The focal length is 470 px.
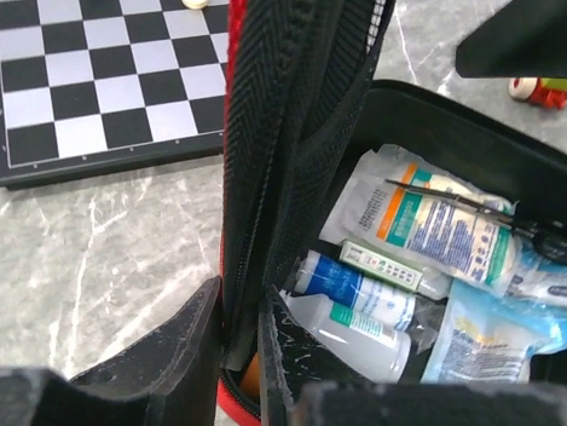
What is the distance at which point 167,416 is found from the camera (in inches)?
2.35

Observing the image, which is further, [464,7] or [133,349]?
[464,7]

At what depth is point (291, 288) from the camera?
0.317 metres

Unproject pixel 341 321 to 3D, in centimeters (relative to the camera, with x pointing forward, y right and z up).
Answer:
(29.2, 3.6, -6.7)

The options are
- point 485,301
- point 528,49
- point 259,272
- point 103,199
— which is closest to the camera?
point 259,272

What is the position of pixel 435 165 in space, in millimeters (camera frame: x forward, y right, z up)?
(386, 121, 38)

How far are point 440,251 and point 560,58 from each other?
0.588 ft

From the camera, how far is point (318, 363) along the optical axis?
8.4cm

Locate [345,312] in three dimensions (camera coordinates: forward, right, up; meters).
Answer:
(0.298, 0.039, -0.063)

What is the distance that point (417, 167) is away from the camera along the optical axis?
15.15 inches

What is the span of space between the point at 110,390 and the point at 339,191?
31.9 centimetres

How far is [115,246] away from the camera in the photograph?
34.4 cm

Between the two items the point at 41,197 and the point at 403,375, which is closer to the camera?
the point at 403,375

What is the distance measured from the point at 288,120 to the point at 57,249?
292 mm

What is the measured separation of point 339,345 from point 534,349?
0.143m

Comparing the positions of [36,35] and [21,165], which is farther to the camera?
[36,35]

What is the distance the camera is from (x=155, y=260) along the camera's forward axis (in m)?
0.343

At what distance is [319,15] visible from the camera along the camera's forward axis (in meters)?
0.086

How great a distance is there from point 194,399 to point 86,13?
0.431 meters

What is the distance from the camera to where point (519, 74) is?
0.187m

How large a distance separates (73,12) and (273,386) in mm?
444

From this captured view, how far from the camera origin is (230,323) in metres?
0.137

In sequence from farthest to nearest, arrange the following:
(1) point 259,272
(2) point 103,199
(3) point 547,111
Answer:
(3) point 547,111 → (2) point 103,199 → (1) point 259,272
